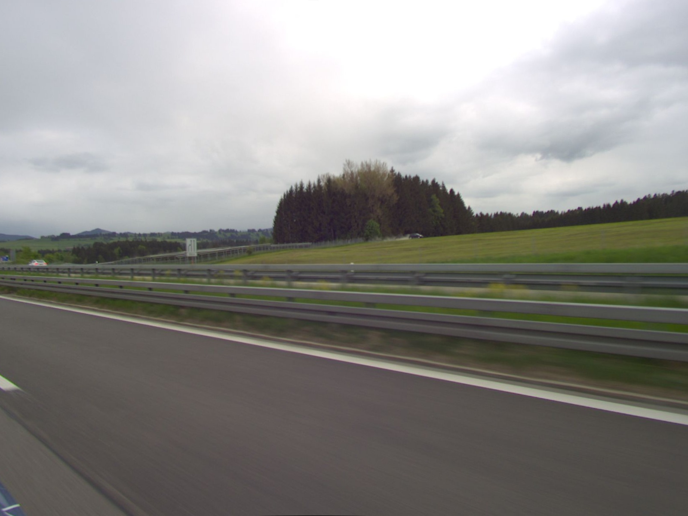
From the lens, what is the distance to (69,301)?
1508 centimetres

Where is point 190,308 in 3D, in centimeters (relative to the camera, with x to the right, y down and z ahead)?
(-391, 127, 1073)

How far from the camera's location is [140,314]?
11.6 meters

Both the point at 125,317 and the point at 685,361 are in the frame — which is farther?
the point at 125,317

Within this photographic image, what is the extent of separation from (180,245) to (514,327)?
152 feet

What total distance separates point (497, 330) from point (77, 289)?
15396mm

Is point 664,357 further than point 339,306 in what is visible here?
No

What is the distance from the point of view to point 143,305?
11796mm

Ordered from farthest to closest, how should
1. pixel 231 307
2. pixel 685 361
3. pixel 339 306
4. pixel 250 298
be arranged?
pixel 250 298 → pixel 231 307 → pixel 339 306 → pixel 685 361

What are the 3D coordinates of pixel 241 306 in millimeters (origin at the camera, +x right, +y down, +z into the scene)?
(-2237, 1043, 9273)

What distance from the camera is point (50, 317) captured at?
11493 millimetres

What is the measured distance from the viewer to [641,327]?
5047 millimetres

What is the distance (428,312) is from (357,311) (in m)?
1.33

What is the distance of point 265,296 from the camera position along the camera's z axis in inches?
401

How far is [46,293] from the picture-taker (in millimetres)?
17398

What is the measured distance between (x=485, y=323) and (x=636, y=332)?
1.67 metres

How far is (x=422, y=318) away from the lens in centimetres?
668

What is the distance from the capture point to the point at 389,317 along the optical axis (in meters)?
7.11

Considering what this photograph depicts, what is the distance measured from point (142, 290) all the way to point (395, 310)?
9.16 metres

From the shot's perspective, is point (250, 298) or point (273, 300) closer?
point (273, 300)

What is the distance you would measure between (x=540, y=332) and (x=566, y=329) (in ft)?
1.03

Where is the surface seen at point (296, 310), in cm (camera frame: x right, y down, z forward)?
(-94, 100, 837)

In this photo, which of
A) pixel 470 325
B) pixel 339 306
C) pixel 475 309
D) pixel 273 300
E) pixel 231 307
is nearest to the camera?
pixel 470 325
